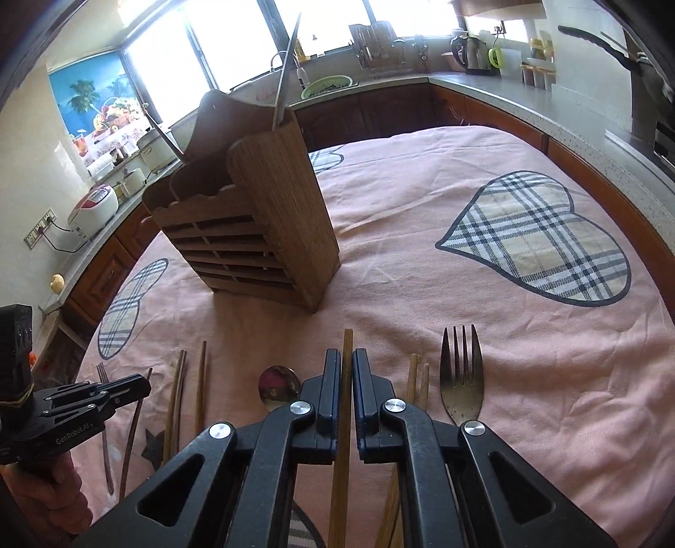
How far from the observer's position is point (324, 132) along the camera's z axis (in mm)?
1204

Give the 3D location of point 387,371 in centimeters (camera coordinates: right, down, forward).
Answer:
(2.8, 5.2, 15.7)

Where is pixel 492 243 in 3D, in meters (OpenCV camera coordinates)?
(0.130, -0.040, 0.195)

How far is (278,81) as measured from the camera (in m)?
1.359

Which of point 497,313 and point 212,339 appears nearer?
point 497,313

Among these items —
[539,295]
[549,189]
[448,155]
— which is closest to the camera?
[539,295]

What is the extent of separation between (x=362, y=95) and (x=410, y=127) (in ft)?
0.990

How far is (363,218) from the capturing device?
0.863ft

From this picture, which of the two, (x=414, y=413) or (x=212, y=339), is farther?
(x=212, y=339)

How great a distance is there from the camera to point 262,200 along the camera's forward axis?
5.48 inches

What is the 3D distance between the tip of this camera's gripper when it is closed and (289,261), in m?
0.078

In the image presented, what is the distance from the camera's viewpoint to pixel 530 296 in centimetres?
15.3

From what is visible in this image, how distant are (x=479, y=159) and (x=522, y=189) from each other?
94 mm

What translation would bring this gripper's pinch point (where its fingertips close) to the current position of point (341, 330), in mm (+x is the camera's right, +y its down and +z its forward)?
(-2, -6, 58)

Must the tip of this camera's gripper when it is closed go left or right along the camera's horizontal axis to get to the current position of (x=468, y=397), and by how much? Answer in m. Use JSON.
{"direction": "right", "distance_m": 0.072}

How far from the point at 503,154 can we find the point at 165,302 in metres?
0.522

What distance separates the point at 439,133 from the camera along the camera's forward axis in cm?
39.1

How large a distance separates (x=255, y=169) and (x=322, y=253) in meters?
0.093

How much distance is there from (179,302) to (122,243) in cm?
99.2

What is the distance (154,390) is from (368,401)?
249 mm

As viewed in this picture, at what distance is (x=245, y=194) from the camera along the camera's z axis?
0.432 feet

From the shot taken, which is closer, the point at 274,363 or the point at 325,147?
the point at 274,363

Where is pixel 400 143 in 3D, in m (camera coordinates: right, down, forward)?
(0.100, -0.250, 0.390)

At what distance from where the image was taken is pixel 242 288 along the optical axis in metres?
0.228

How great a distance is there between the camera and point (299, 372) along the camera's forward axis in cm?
17.5

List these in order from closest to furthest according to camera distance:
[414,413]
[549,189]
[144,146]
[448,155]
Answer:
[414,413], [549,189], [448,155], [144,146]

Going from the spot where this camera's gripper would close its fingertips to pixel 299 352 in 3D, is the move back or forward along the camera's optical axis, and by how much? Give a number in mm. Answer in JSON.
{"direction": "forward", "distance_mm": 57}
